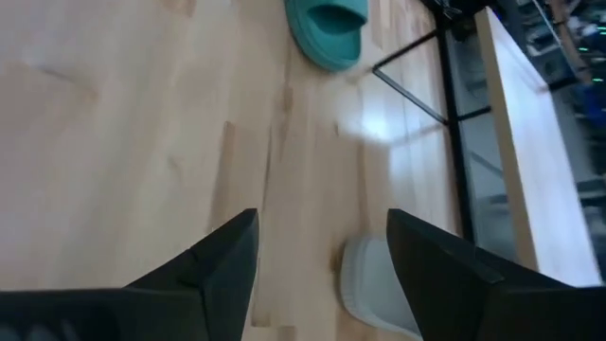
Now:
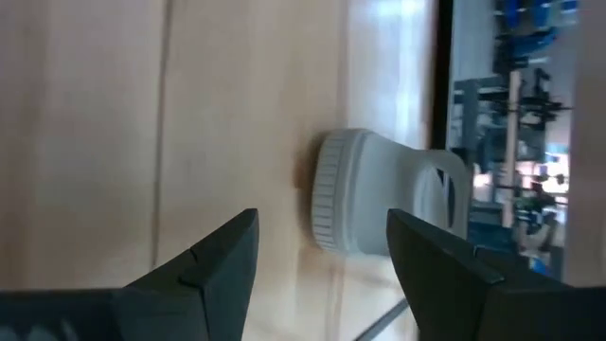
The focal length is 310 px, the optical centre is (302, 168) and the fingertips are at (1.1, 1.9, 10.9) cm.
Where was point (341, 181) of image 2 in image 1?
[356, 263]
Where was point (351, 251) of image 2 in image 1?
[367, 314]
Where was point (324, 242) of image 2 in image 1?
[349, 306]
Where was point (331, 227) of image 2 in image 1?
[352, 294]
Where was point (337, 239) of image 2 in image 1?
[355, 302]
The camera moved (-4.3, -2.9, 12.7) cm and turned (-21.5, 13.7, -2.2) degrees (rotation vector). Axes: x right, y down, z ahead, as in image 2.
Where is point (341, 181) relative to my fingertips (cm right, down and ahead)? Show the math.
Same point in image 1: (356, 263)
Lens distortion: small
Without the rotation = (356, 263) rotated by (21.5, -13.7, 2.2) degrees = (279, 143)
Shift in x = 279 - 341 = -62 px
Pixels from centre = 279 - 302 = -23 px
Depth = (focal length * move right - pixels from centre * move ahead) / shift = (310 * (-4.3) - (-23) * 12.7) / (-62) = (-1333 - (-292.1)) / (-62) = -1040.9 / (-62) = 16.8 cm
Right of the camera = (x - centre x) * depth / focal length = (341 - 302) * 16.8 / 310 = 2.1 cm
Down from the camera = (y - centre y) * depth / focal length = (181 - 168) * 16.8 / 310 = 0.7 cm
Offset = (right, down, depth) - fingertips = (2.1, 0.7, 16.8) - (1.1, 1.9, 10.9) = (1.0, -1.2, 5.9) cm
Between the fingers? no
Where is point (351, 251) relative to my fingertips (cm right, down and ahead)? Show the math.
Same point in image 1: (367, 314)
Lens distortion: small
Without the rotation = (367, 314) rotated by (21.5, -13.7, 2.2) degrees = (286, 187)
Shift in x = 286 - 351 = -65 px
Pixels from centre = 286 - 302 = -16 px
Depth = (focal length * move right - pixels from centre * move ahead) / shift = (310 * (-4.3) - (-16) * 12.7) / (-65) = (-1333 - (-203.2)) / (-65) = -1129.8 / (-65) = 17.4 cm
Right of the camera = (x - centre x) * depth / focal length = (351 - 302) * 17.4 / 310 = 2.8 cm
Down from the camera = (y - centre y) * depth / focal length = (251 - 168) * 17.4 / 310 = 4.7 cm
Offset = (right, down, depth) - fingertips = (2.8, 4.7, 17.4) - (1.1, 1.9, 10.9) = (1.7, 2.8, 6.5) cm
Between the fingers? no
